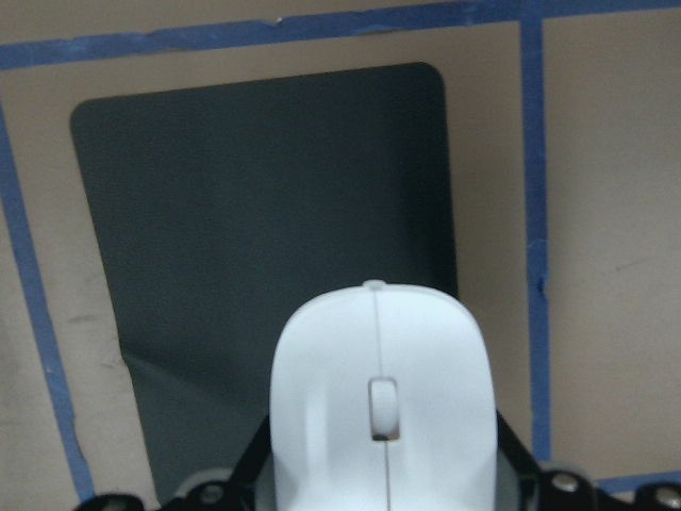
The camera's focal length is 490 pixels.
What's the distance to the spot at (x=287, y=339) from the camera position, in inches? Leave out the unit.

5.0

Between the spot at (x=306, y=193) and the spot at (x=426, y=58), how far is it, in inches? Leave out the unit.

3.1

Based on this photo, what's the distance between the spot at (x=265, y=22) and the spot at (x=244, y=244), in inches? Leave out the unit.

3.8

